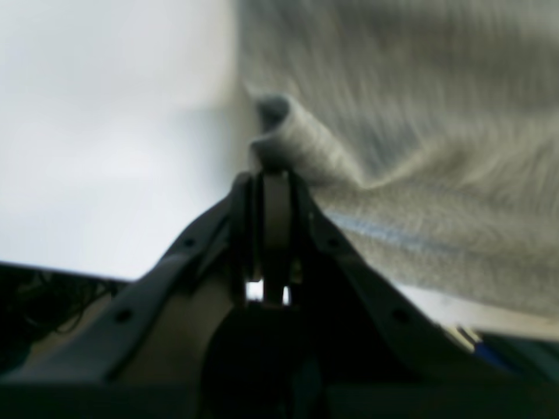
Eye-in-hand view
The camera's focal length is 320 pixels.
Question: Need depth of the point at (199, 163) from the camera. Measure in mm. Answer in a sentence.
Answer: The distance between the lens and the point at (199, 163) is 133 mm.

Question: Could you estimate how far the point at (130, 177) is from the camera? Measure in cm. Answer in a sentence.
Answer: The point at (130, 177) has a depth from the camera of 13.3 cm.

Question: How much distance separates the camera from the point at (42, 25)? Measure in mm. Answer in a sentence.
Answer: The estimated depth of the point at (42, 25) from the camera is 118 mm.

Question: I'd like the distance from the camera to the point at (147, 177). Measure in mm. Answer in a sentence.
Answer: Along the camera's viewing axis, the point at (147, 177) is 133 mm out.

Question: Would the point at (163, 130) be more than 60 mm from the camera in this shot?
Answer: Yes.

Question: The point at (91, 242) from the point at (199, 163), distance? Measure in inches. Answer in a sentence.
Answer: A string stretched from the point at (91, 242) to the point at (199, 163) would measure 2.5 in.

